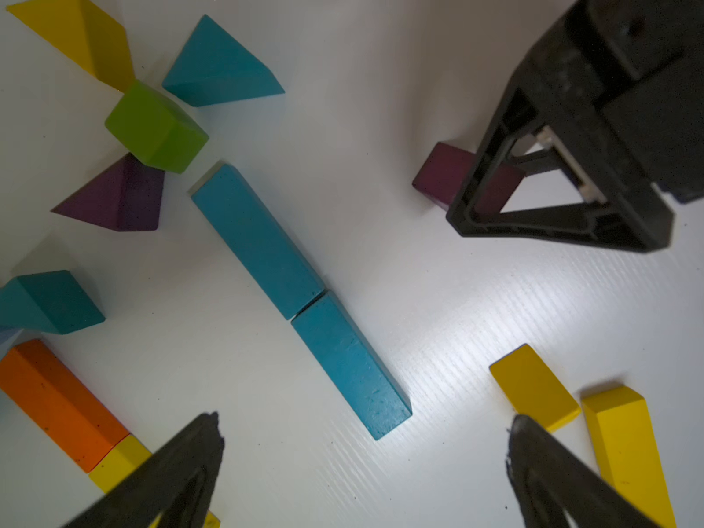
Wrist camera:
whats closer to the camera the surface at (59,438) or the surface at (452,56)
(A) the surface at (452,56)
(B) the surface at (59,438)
A
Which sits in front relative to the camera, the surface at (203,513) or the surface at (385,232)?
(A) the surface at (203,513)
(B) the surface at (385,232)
A
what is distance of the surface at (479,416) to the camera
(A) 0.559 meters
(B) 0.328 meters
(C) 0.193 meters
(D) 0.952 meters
C
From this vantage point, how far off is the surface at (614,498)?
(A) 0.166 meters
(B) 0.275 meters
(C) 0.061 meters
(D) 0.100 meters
C
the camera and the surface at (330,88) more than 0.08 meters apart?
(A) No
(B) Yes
B
